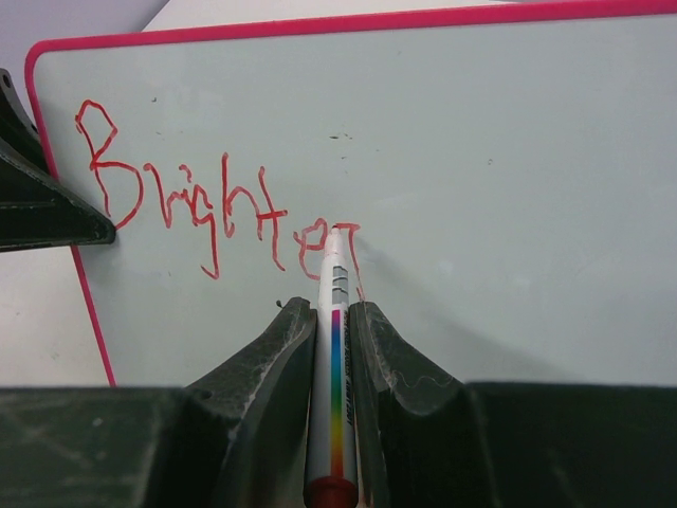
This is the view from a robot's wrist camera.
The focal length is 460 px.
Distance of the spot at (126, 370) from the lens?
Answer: 0.328 m.
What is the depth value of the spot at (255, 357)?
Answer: 0.093 m.
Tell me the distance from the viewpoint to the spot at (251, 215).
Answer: 0.231 m.
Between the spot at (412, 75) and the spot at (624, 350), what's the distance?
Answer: 0.135 m.
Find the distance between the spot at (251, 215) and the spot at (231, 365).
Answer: 0.150 m.
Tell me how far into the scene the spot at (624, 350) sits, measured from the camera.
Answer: 0.176 m.
